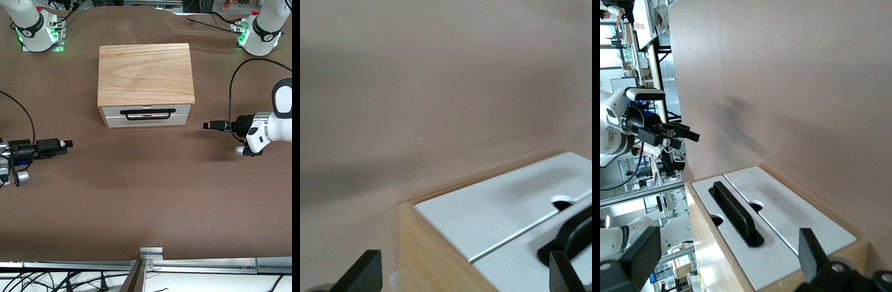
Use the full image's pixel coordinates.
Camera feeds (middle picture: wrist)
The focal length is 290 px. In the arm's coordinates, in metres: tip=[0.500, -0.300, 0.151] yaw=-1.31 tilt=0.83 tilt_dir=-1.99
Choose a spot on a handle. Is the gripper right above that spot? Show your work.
Handle: at (590, 223)
Spot straight below the gripper: (363, 147)
Error right in the picture ~ 0.151 m
Error up in the picture ~ -0.081 m
Picture right, in the arm's axes = (cos(yaw), sin(yaw)) = (cos(-1.31), sin(-1.31)) = (0.258, -0.966)
Picture up, in the arm's axes = (-sin(yaw), cos(yaw)) = (0.966, 0.258)
Move = error right * picture right + error up * picture up = 0.151 * (0.258, -0.966) + (-0.081) * (0.966, 0.258) = (-0.039, -0.167) m
Target = tip + move = (0.500, -0.300) + (-0.039, -0.167) = (0.461, -0.467) m
Distance to move = sqrt((-0.039)**2 + (-0.167)**2) = 0.171 m
Lined up (within 0.02 m)? 0.171 >= 0.02, so no
